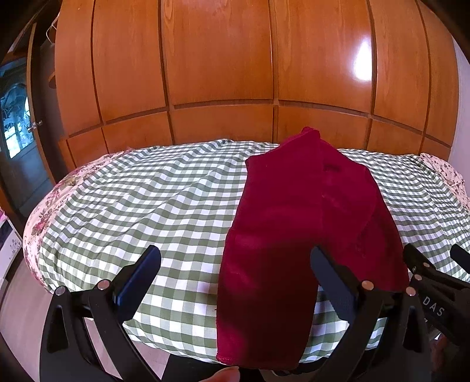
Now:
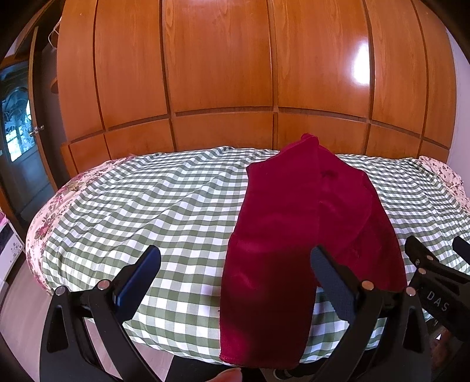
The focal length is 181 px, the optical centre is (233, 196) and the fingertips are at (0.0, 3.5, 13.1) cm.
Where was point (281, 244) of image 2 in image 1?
[282, 239]
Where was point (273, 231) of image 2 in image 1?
[273, 226]
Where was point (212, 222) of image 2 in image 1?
[209, 216]
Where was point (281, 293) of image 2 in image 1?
[281, 291]
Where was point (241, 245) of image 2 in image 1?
[239, 240]
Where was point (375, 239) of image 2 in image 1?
[378, 236]
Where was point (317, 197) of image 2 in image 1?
[319, 192]
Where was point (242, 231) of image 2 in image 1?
[241, 226]
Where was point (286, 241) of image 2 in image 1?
[287, 237]
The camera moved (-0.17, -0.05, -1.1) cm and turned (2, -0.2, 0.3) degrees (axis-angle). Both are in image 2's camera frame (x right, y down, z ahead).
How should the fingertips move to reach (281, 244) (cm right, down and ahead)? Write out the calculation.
Same point in image 1: (282, 239)
Lens distortion: small
Without the rotation = (282, 239) rotated by (-2, 0.2, -0.3) degrees = (283, 246)
Shift in x = 283 - 281 = 2 px, too small to triangulate
Depth by eye ~ 20.3 cm
Right of the camera ~ 5.7 cm
Down from the camera ~ 5.5 cm
Offset = (right, down, depth) - fingertips = (5.7, 5.5, 20.3) - (0.0, 3.5, 13.1) = (5.7, 2.0, 7.2) cm
Between the fingers? no
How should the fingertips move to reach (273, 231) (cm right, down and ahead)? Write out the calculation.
Same point in image 1: (273, 226)
Lens distortion: small
Without the rotation = (273, 226) rotated by (-2, 0.2, -0.3) degrees = (274, 232)
Shift in x = 274 - 273 = 1 px, too small to triangulate
Depth by eye ~ 22.2 cm
Right of the camera = (x - centre x) * depth / focal length = (273 - 233) * 22.2 / 181 = 4.9 cm
Down from the camera = (y - centre y) * depth / focal length = (231 - 196) * 22.2 / 181 = 4.3 cm
Offset = (right, down, depth) - fingertips = (4.9, 4.3, 22.2) - (0.0, 3.5, 13.1) = (4.9, 0.8, 9.1) cm
Between the fingers? no
